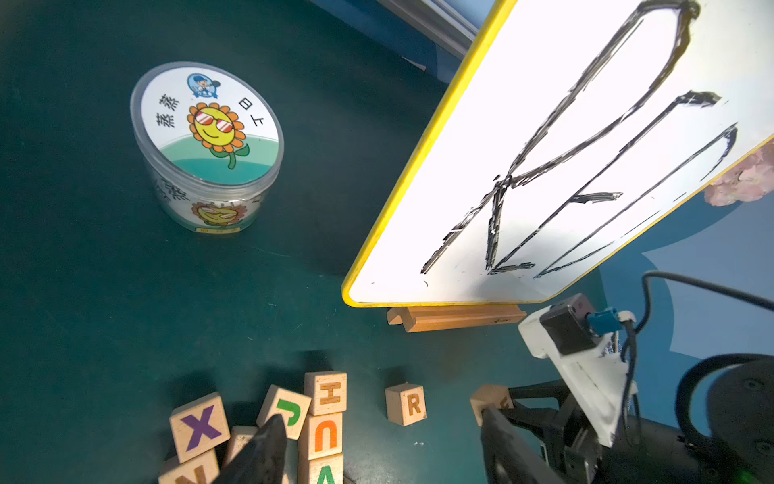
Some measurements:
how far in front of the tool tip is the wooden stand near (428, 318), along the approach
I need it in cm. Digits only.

15

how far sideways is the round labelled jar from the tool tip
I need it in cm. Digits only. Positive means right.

-11

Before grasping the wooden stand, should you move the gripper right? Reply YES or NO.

YES.

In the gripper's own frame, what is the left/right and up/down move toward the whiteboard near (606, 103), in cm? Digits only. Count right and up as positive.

13, 9

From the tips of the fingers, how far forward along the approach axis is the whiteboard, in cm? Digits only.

12

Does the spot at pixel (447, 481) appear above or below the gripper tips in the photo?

Below.

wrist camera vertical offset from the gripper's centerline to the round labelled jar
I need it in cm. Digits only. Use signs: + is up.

8

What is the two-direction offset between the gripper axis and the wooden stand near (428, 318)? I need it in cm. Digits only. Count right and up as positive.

5, -8

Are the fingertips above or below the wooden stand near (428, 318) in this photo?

Below.

